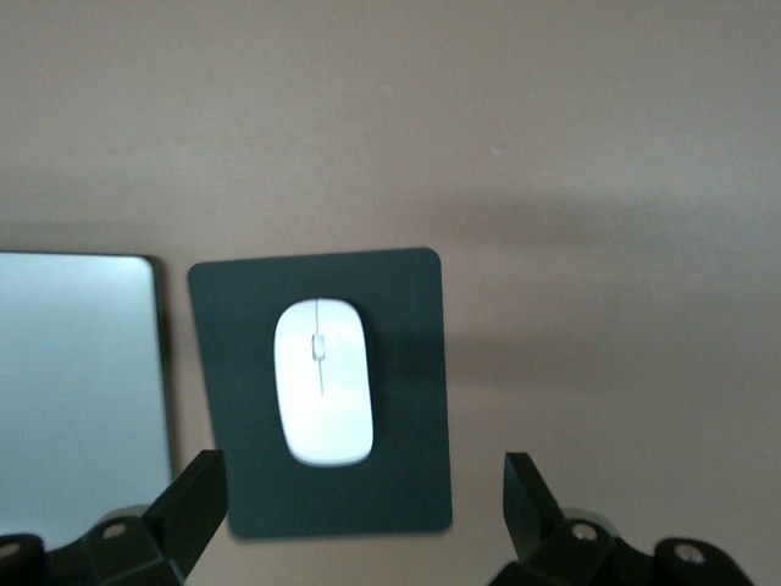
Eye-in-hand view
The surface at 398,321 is zero centimetres above the table.
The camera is thirty centimetres above the table.
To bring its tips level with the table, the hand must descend fifteen centimetres.
